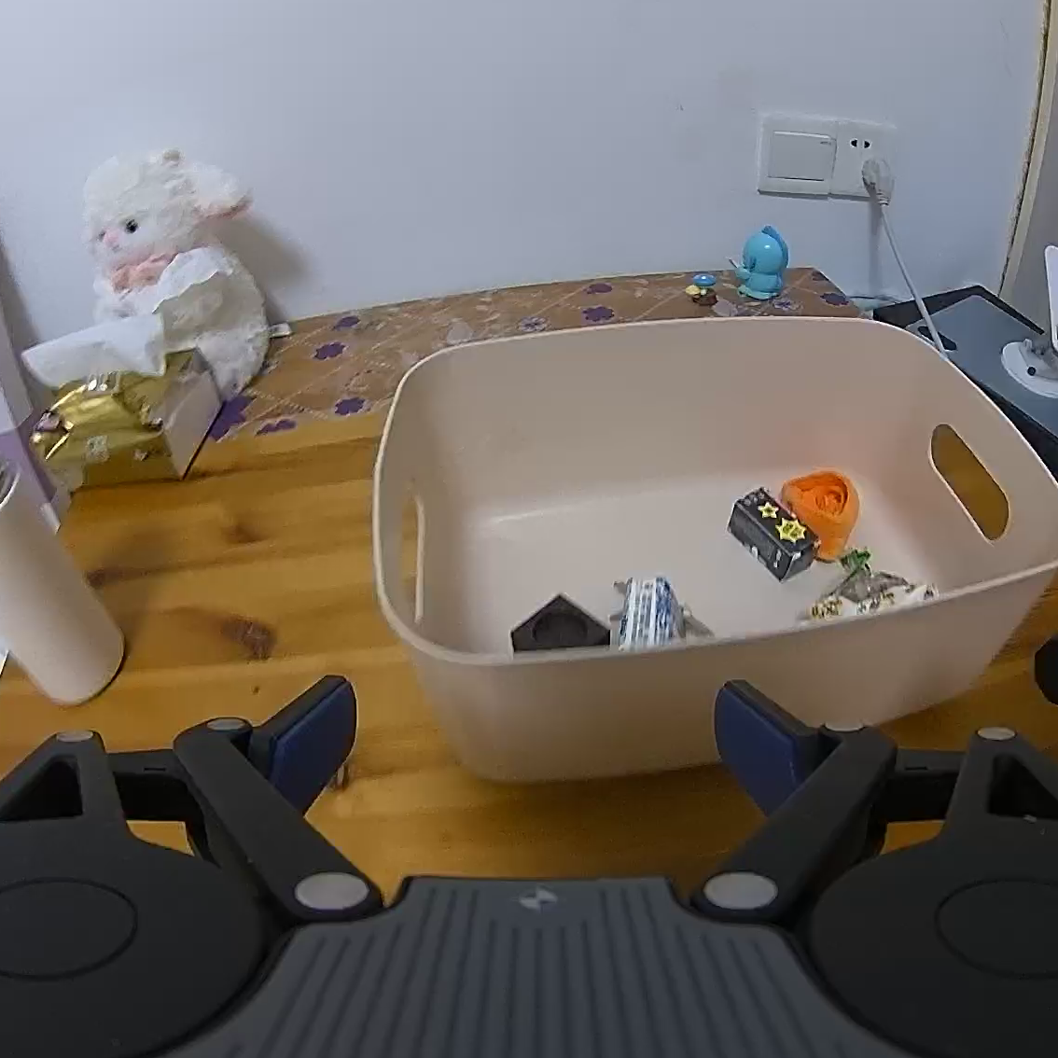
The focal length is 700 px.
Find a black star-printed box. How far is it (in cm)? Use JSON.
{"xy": [772, 535], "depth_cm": 37.0}
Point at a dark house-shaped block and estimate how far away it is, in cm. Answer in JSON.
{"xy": [558, 628], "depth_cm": 30.7}
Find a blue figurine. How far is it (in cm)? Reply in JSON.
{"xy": [763, 264], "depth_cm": 60.9}
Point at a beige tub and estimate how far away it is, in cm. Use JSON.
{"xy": [615, 715], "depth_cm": 23.9}
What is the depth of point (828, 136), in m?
0.597
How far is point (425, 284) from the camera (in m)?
0.659
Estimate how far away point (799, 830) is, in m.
0.070
